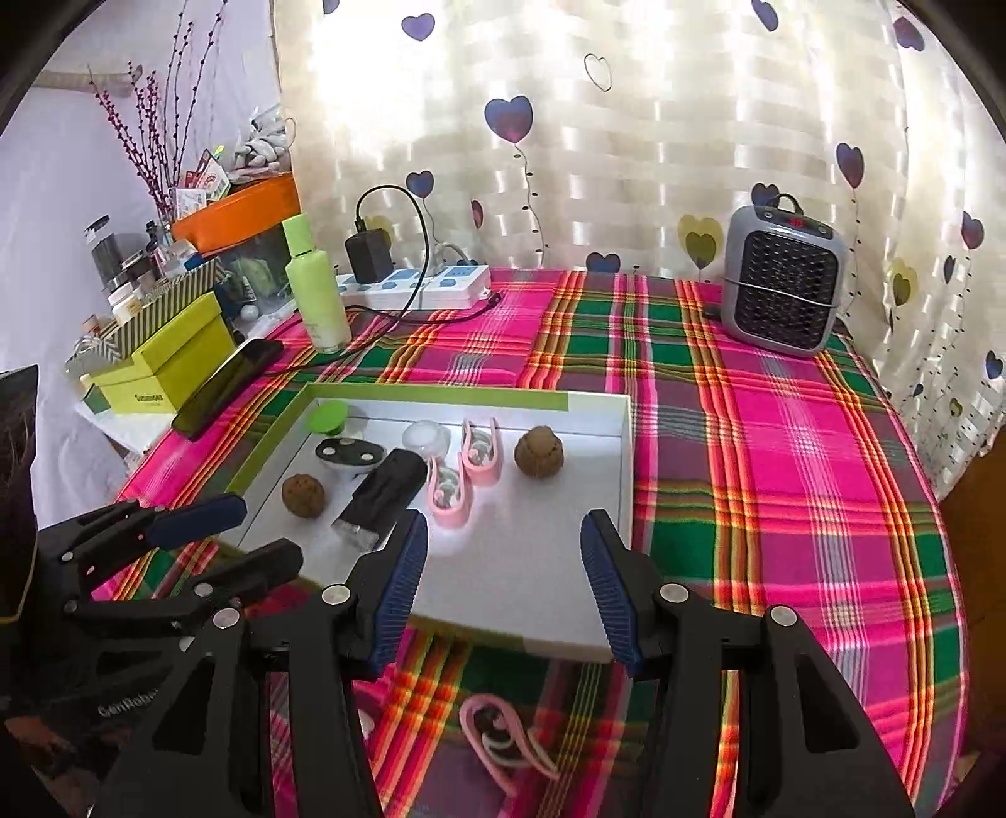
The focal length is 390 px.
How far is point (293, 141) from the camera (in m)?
0.402
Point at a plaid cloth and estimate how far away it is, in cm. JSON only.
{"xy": [780, 484], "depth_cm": 19.6}
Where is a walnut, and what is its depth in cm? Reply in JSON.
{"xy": [539, 450], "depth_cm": 21.3}
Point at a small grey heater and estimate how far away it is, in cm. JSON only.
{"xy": [784, 260], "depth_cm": 23.8}
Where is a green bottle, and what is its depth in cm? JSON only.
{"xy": [309, 271], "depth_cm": 32.7}
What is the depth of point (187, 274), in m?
0.381
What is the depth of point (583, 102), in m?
0.325
